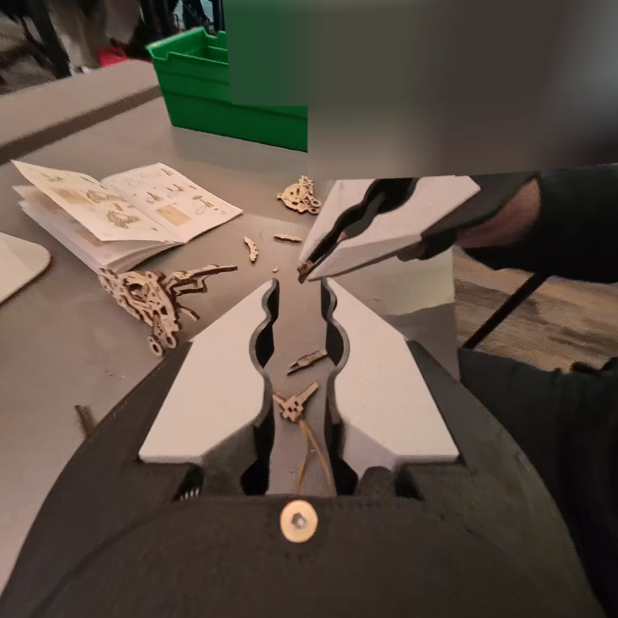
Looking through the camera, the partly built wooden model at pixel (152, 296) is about 0.229 meters away.
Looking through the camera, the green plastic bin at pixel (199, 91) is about 0.460 meters away.
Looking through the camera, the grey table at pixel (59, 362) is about 0.220 meters away.
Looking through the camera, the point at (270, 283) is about 0.126 meters away.
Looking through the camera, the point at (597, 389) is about 0.276 meters away.
